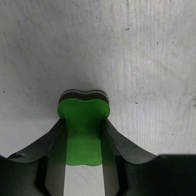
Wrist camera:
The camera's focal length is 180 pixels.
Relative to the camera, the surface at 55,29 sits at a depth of 0.11 metres.
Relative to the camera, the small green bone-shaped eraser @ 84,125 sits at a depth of 0.14 metres.
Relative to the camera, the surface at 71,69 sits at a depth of 0.13 metres.
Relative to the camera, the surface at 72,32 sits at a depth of 0.12 metres.
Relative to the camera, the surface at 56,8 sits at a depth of 0.11 metres.
